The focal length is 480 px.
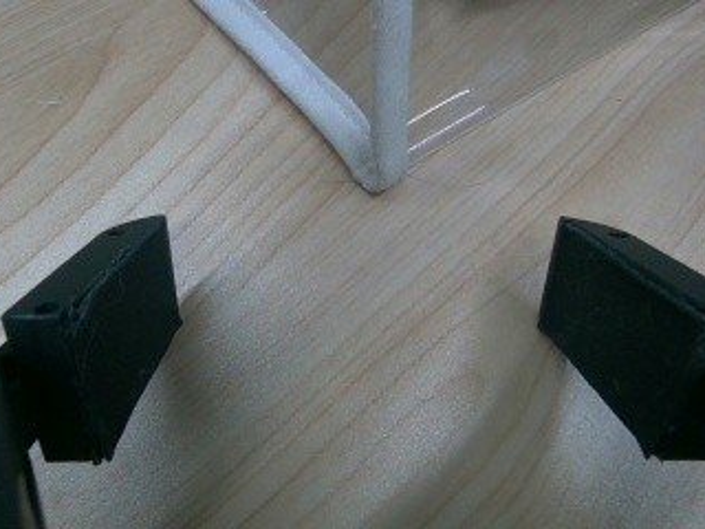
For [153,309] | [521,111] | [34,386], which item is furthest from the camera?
[521,111]

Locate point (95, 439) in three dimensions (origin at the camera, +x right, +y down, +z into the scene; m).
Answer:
(-0.035, 0.024, 0.063)

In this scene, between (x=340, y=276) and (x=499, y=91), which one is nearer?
(x=340, y=276)

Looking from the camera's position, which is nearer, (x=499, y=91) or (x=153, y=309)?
(x=153, y=309)

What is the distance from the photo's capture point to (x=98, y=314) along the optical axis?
64mm

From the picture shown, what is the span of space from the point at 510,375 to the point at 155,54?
0.124 m

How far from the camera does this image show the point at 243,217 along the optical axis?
0.112 meters

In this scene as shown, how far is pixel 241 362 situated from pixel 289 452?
0.021 metres

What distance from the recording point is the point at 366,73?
13.2 cm

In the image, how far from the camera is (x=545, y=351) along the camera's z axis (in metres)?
0.103

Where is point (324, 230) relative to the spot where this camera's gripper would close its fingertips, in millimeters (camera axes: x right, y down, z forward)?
(-6, -3, 4)

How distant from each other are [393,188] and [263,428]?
6.3 cm

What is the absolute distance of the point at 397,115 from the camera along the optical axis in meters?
0.094

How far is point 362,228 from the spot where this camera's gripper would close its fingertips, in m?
0.007

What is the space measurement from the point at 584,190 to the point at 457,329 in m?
0.050

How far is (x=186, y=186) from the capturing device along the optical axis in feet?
0.376

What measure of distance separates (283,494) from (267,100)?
9.5cm

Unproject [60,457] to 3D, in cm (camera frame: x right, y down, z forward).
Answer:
(-4.0, 2.7, 6.4)

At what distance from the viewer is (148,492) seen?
0.288 ft

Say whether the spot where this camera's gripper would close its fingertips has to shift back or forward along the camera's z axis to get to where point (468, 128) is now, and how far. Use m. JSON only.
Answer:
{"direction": "forward", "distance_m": 0.019}

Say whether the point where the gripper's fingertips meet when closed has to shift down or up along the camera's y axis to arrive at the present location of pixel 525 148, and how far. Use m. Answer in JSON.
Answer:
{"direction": "up", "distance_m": 0.025}

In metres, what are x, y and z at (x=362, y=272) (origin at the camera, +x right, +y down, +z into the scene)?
(0.002, 0.002, 0.108)

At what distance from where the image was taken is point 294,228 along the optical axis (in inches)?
4.40

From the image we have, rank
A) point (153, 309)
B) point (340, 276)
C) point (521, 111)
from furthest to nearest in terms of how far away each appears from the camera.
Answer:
1. point (521, 111)
2. point (340, 276)
3. point (153, 309)

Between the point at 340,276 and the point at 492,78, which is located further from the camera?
the point at 492,78

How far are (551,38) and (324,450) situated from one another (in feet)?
0.426

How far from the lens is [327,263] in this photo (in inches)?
4.28
